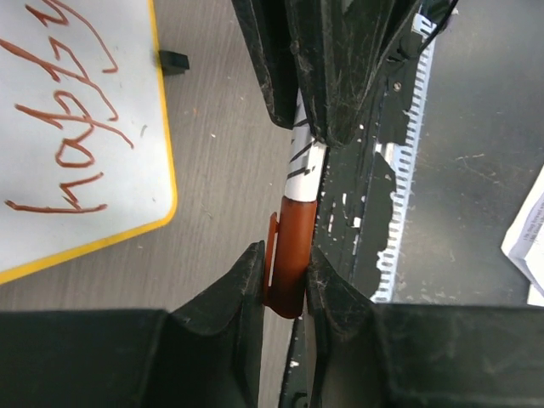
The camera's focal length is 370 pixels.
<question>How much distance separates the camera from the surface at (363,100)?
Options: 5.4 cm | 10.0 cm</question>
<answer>10.0 cm</answer>
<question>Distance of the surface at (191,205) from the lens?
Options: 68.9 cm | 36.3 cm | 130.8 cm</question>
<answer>36.3 cm</answer>
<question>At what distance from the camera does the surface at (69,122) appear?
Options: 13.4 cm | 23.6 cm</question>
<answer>23.6 cm</answer>
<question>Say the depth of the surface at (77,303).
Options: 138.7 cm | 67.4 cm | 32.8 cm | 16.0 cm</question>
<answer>32.8 cm</answer>
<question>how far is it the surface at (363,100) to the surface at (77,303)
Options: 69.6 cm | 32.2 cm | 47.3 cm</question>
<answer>32.2 cm</answer>
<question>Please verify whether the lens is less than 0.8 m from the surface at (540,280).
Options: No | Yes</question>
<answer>Yes</answer>
